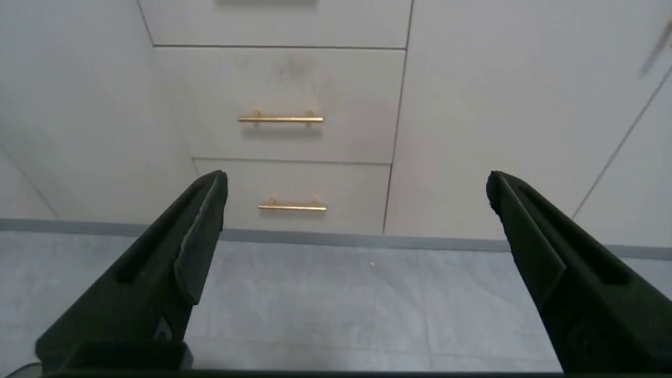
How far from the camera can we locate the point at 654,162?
690 mm

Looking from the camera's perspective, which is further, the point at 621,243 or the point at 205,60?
the point at 621,243

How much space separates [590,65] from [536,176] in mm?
242

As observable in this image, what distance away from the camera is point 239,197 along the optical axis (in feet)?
2.610

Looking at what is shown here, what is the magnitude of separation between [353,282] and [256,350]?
25.7cm

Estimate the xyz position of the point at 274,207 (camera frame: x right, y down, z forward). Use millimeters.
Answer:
(-142, 42, 799)

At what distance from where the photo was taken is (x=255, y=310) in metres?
0.770

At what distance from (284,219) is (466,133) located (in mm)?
458

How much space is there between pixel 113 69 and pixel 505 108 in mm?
683

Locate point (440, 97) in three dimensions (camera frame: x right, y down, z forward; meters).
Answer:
(0.180, -0.159, 0.600)

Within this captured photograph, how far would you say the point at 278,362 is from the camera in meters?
0.697

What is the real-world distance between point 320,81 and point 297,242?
45.5 cm

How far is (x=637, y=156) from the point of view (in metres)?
0.681

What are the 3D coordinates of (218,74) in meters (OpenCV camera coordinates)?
(-0.199, -0.194, 0.582)

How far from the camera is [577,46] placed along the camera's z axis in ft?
1.748

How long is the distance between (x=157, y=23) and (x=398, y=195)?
0.549 m

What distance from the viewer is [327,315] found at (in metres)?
0.765

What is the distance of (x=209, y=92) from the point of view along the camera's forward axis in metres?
0.607

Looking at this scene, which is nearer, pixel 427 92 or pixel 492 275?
pixel 427 92

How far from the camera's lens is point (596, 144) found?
2.170 feet
